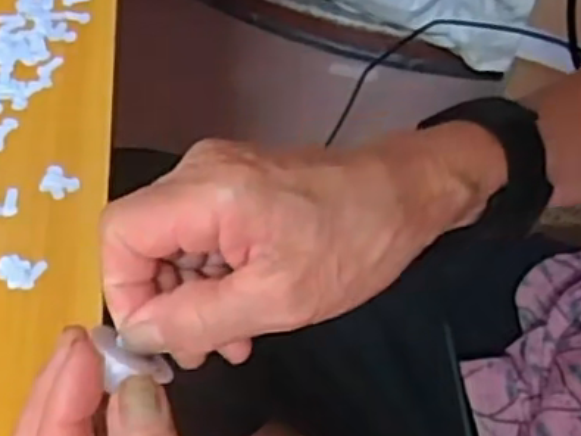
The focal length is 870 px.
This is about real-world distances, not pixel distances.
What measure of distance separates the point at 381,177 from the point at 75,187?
0.655 feet

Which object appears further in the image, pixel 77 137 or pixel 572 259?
pixel 572 259

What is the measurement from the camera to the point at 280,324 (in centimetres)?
29.5

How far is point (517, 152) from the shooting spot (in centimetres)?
34.0

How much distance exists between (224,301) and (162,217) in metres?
0.035

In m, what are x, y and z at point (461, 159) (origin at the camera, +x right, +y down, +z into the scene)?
(0.063, -0.022, 0.321)

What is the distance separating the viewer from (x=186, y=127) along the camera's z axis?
151.1cm

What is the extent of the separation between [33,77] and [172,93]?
41.02 inches

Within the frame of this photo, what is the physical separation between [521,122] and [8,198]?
25.6 cm

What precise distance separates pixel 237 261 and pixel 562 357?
214 mm

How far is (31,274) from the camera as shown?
0.417m

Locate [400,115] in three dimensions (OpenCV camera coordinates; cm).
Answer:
(15.1, -14.1, 118.7)

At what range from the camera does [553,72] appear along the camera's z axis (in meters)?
0.818

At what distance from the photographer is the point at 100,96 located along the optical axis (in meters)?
0.475

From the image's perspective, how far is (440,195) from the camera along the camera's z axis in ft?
1.026

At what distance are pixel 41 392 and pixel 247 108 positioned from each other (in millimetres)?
1200

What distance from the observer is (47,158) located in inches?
17.88

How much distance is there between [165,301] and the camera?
300 millimetres

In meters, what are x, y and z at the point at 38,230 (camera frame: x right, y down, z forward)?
(-0.125, 0.006, 0.432)
